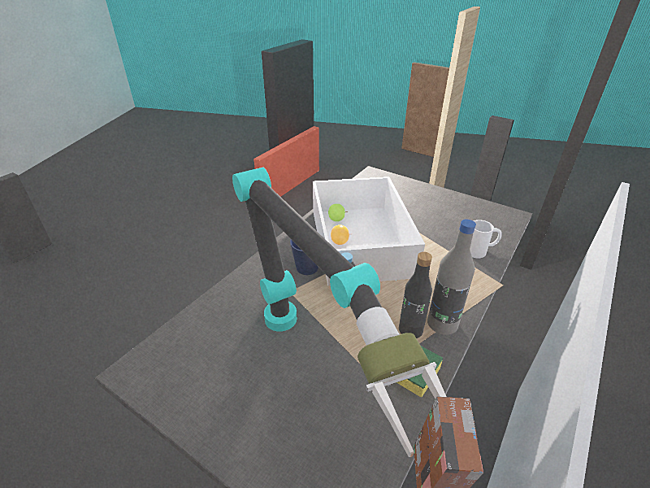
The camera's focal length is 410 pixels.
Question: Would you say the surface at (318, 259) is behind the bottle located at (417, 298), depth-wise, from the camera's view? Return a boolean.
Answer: False

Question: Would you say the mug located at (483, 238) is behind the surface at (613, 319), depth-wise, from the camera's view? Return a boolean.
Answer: False

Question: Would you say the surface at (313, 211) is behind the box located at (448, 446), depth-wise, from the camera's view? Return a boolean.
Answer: True

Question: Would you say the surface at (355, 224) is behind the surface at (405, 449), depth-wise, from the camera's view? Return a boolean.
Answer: True

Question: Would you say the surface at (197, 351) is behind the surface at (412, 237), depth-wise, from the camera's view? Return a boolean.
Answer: False

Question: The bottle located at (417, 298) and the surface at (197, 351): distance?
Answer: 51.9 centimeters.

